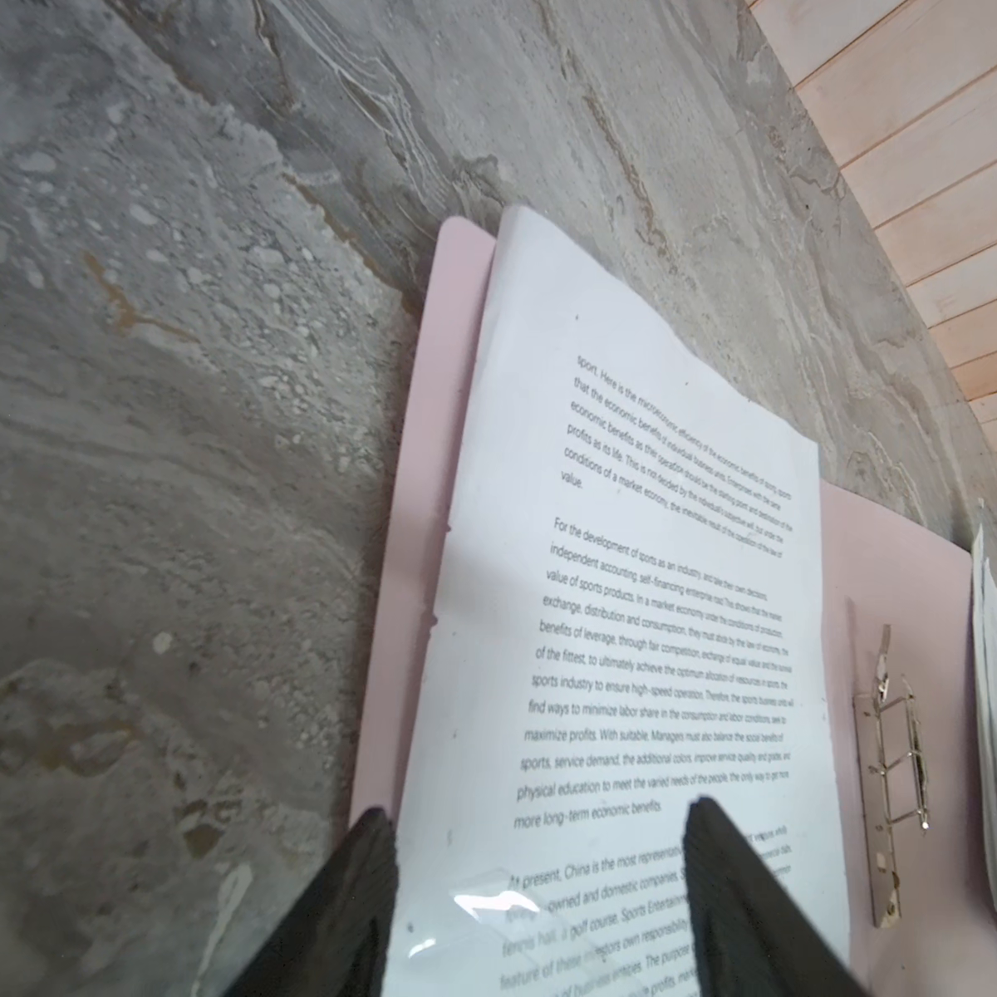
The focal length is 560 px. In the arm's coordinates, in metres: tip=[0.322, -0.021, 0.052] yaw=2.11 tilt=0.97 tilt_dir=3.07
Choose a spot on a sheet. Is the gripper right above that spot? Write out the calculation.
Sheet: pixel (624, 687)
Spot straight below the gripper: (420, 803)
Offset right in the picture: about 0.064 m
Offset up in the picture: about 0.022 m
Picture right, in the arm's axes = (cos(yaw), sin(yaw)) = (cos(2.11), sin(2.11)) = (-0.513, 0.858)
Picture up, in the arm's axes = (-sin(yaw), cos(yaw)) = (-0.858, -0.513)
Move = offset right * picture right + offset up * picture up = 0.064 * (-0.513, 0.858) + 0.022 * (-0.858, -0.513) = (-0.052, 0.044) m
Target = tip + move = (0.322, -0.021) + (-0.052, 0.044) = (0.270, 0.023) m
Distance to move = sqrt((-0.052)^2 + 0.044^2) = 0.068 m
Lined up (within 0.02 m)? 0.068 >= 0.02, so no
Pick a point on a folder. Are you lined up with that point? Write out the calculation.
Folder: pixel (896, 572)
Spot straight below the gripper: (420, 803)
Offset right in the picture: about 0.328 m
Offset up in the picture: about 0.085 m
Picture right, in the arm's axes = (cos(yaw), sin(yaw)) = (cos(2.11), sin(2.11)) = (-0.513, 0.858)
Picture up, in the arm's axes = (-sin(yaw), cos(yaw)) = (-0.858, -0.513)
Move = offset right * picture right + offset up * picture up = 0.328 * (-0.513, 0.858) + 0.085 * (-0.858, -0.513) = (-0.241, 0.238) m
Target = tip + move = (0.322, -0.021) + (-0.241, 0.238) = (0.081, 0.217) m
Distance to move = sqrt((-0.241)^2 + 0.238^2) = 0.339 m
Lined up (within 0.02 m)? 0.339 >= 0.02, so no
